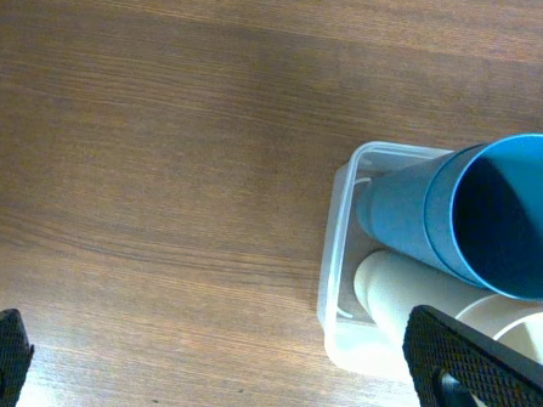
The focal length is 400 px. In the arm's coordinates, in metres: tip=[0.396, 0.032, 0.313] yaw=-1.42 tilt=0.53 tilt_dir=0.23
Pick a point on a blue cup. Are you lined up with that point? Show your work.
Blue cup: at (493, 212)
Spot straight below the gripper: (232, 244)
Gap right in the image ≈ 0.196 m
Gap up in the image ≈ 0.034 m
Image right, in the arm's axes = (cos(yaw), sin(yaw)) = (cos(-1.42), sin(-1.42)) = (0.150, -0.989)
Image up, in the arm's axes = (-sin(yaw), cos(yaw)) = (0.989, 0.150)
Move = gap right × image right + gap up × image up = 0.196 × (0.150, -0.989) + 0.034 × (0.989, 0.150) = (0.063, -0.189) m
Target = tip + move = (0.396, 0.032) + (0.063, -0.189) = (0.459, -0.157) m
Length of the move = √(0.063² + (-0.189)²) = 0.199 m
Lined up (within 0.02 m)? 0.199 ≥ 0.02, so no
